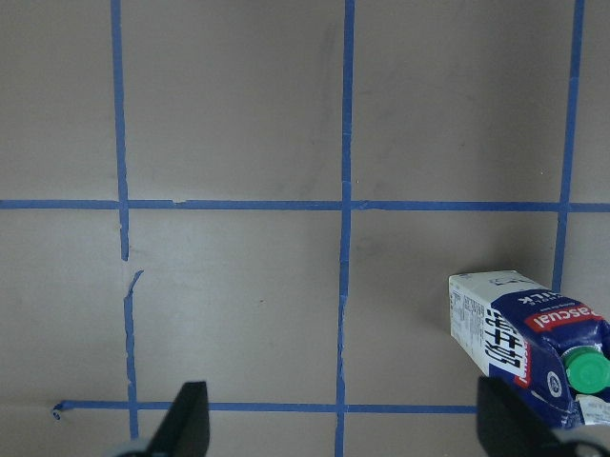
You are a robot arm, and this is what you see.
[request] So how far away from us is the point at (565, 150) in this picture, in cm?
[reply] Its depth is about 47.1 centimetres.
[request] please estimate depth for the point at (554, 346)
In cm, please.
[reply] I'd estimate 31.5 centimetres.
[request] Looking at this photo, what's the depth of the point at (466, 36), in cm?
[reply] 45.4 centimetres, roughly.
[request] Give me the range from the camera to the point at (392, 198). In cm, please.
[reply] Roughly 48.0 centimetres from the viewpoint.
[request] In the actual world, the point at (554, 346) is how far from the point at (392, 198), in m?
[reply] Just about 0.219 metres.
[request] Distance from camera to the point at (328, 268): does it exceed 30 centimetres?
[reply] yes
